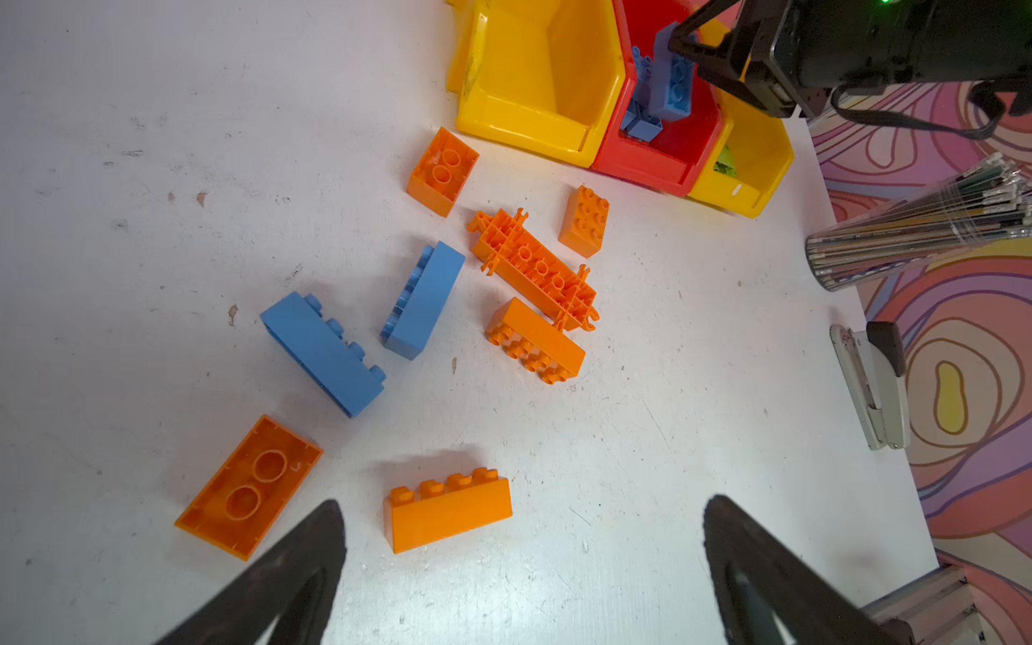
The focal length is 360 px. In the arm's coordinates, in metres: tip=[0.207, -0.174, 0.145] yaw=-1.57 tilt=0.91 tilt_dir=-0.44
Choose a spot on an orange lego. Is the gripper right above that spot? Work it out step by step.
Orange lego: pixel (446, 511)
Going straight down, the gripper lands at: (406, 487)
Gap right in the image ≈ 0.017 m
Gap up in the image ≈ -0.010 m
Image right, in the arm's axes = (cos(yaw), sin(yaw)) = (cos(-1.57), sin(-1.57)) = (0.001, -1.000)
Image up, in the arm's axes = (-sin(yaw), cos(yaw)) = (1.000, 0.001)
Move = gap right * image right + gap up * image up = 0.017 * (0.001, -1.000) + (-0.010) * (1.000, 0.001) = (-0.010, -0.017) m
Goal = tip + move = (0.207, -0.174) + (-0.010, -0.017) = (0.197, -0.191) m
Distance to move = sqrt((-0.010)^2 + (-0.017)^2) = 0.01972 m
Lined up (within 0.02 m)? 0.01972 < 0.02, so yes
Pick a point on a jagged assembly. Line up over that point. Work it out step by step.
Jagged assembly: pixel (534, 267)
Going straight down, the gripper lands at: (406, 487)
Gap right in the image ≈ 0.075 m
Gap up in the image ≈ 0.135 m
Image right, in the arm's axes = (cos(yaw), sin(yaw)) = (cos(-1.57), sin(-1.57)) = (0.001, -1.000)
Image up, in the arm's axes = (-sin(yaw), cos(yaw)) = (1.000, 0.001)
Move = gap right * image right + gap up * image up = 0.075 * (0.001, -1.000) + 0.135 * (1.000, 0.001) = (0.135, -0.075) m
Goal = tip + move = (0.207, -0.174) + (0.135, -0.075) = (0.342, -0.249) m
Distance to move = sqrt(0.135^2 + (-0.075)^2) = 0.154 m
Already lined up (within 0.02 m)? 0.154 >= 0.02, so no
